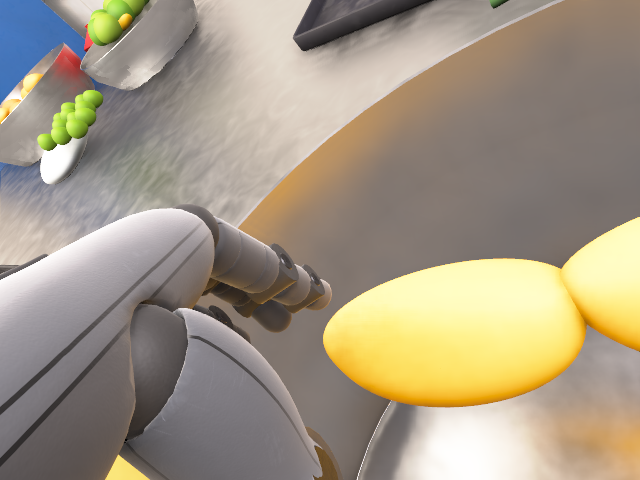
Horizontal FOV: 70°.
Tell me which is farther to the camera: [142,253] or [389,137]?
[389,137]

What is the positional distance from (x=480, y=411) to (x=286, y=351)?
154 millimetres

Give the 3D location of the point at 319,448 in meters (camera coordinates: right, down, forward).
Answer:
(0.000, 0.048, 0.106)

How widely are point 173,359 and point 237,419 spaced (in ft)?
0.053

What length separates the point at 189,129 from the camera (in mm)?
1024

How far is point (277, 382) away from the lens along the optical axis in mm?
96

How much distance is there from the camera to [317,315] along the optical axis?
0.362 meters

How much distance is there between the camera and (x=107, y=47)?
1.649 m

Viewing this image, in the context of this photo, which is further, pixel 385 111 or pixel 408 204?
pixel 408 204

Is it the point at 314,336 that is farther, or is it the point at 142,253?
the point at 314,336

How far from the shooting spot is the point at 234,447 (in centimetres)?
8.4

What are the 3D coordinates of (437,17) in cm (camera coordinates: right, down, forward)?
(17.5, -33.1, 67.9)

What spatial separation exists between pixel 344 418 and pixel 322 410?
22 millimetres

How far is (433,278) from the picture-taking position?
21.4 cm

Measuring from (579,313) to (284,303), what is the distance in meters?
0.119

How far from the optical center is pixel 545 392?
32.6 cm

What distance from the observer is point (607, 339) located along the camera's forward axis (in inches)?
12.65

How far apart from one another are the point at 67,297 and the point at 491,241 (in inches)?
13.22

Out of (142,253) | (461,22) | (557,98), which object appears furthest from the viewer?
(461,22)

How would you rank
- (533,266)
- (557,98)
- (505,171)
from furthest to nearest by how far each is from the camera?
(505,171)
(557,98)
(533,266)

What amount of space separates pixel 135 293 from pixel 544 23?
0.266 metres

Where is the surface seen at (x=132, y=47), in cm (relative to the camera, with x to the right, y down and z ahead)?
(-54.9, -56.4, 133.8)

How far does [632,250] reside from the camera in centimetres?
17.0
